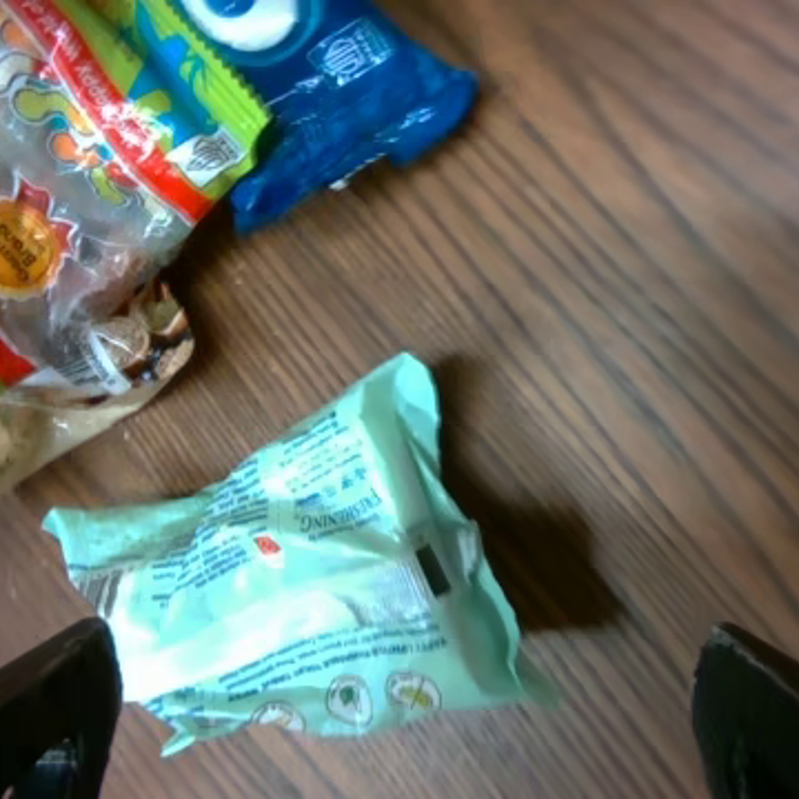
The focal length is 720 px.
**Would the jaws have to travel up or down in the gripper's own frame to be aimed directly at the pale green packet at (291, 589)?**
down

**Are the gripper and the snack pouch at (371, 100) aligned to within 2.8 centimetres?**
no

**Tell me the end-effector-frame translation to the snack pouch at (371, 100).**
0.7 centimetres to the left, 6.5 centimetres up and 9.6 centimetres forward

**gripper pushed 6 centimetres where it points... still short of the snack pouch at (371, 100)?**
yes

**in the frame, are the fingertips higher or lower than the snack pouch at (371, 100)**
lower

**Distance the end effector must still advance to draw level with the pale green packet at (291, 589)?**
5.2 centimetres

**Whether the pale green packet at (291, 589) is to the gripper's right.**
no

